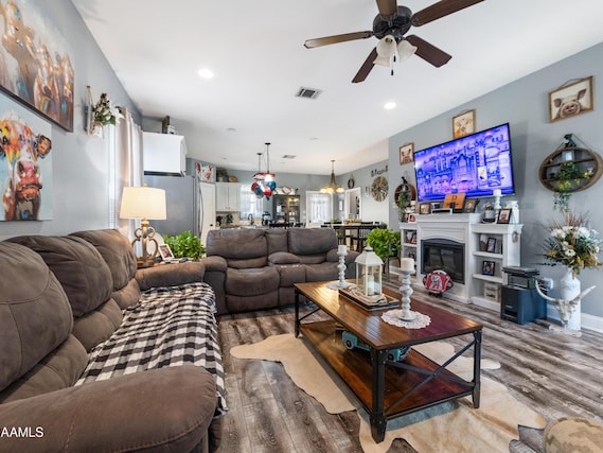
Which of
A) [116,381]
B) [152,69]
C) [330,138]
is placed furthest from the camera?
[330,138]

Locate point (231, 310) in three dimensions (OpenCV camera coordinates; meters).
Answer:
(-0.81, 0.95, 3.10)

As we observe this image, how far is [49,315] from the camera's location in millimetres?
965

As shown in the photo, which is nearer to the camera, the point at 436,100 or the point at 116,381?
the point at 116,381

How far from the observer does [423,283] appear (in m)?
4.46

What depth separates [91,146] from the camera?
2.32m

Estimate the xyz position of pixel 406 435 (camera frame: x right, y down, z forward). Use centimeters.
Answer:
(53, 106, 143)

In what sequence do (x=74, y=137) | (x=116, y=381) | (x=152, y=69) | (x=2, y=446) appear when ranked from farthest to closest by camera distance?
(x=152, y=69), (x=74, y=137), (x=116, y=381), (x=2, y=446)

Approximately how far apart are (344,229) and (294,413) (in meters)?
6.24

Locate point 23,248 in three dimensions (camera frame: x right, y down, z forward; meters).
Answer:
(-1.19, 0.09, 1.12)

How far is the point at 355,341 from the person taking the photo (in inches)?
75.7

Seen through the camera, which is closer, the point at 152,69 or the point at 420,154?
the point at 152,69

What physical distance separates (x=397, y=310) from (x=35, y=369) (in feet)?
5.92

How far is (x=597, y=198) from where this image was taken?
2.83m

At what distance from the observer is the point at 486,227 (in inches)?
140

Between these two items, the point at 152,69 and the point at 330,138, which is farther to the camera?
the point at 330,138

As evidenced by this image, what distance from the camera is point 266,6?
81.0 inches

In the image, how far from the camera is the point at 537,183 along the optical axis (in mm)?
3292

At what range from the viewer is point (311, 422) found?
151 cm

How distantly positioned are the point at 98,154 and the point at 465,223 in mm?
4294

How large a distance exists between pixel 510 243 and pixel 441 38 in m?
2.35

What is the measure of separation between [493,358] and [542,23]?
9.04 ft

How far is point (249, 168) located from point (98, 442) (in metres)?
8.55
